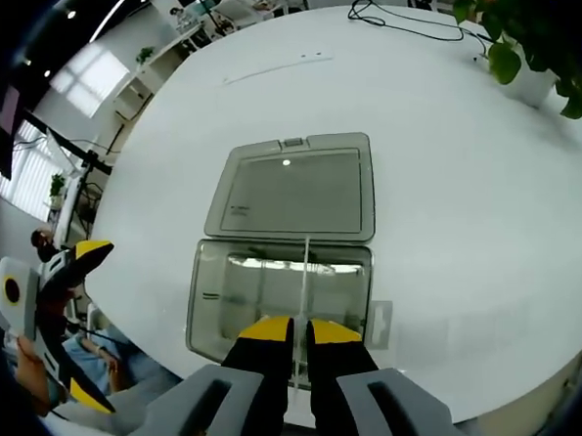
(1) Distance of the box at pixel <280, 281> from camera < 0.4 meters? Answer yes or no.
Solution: Yes.
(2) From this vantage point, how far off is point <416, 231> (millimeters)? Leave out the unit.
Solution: 171
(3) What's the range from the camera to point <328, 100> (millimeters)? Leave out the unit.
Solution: 268
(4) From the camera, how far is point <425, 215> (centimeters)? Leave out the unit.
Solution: 17.3
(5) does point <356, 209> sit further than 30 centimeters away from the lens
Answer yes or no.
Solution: No.
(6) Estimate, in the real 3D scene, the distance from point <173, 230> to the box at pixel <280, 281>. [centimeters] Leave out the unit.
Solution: 19.1
